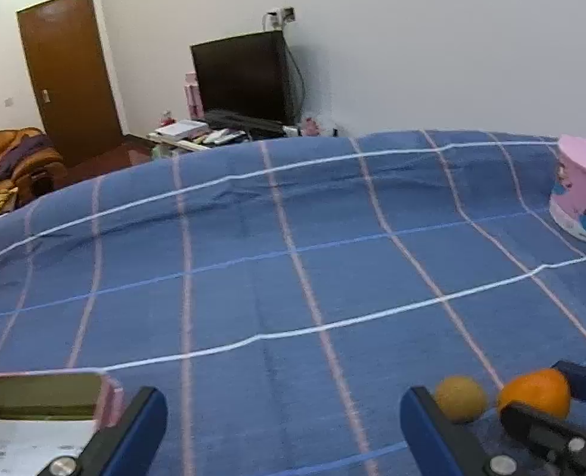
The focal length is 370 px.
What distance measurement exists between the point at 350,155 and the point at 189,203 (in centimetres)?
16.1

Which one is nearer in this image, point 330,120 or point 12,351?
point 12,351

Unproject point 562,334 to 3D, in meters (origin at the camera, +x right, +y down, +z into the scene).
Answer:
(0.187, 0.057, 0.194)

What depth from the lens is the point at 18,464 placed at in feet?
0.465

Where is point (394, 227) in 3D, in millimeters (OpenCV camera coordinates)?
(93, -11, 326)

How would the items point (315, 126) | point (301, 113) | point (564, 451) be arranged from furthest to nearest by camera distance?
point (301, 113), point (315, 126), point (564, 451)

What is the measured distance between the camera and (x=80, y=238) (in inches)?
12.59

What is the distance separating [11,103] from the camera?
2.861 meters

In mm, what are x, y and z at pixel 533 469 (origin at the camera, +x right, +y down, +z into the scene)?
(124, 109, 125)

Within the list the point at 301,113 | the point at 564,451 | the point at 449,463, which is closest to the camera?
the point at 449,463

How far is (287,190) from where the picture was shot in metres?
0.340

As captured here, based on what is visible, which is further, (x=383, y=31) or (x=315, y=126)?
(x=315, y=126)

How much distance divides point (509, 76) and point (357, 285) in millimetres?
983

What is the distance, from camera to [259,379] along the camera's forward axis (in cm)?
19.7

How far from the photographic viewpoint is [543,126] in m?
0.834

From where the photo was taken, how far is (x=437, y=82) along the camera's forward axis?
1072 millimetres

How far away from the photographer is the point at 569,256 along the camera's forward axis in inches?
10.63

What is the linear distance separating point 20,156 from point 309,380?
350.9 cm

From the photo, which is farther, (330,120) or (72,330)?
(330,120)

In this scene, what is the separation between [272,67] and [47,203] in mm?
1343

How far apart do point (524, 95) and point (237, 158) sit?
0.939 m

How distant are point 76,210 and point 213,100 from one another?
177.1 centimetres

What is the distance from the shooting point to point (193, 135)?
1.966 meters
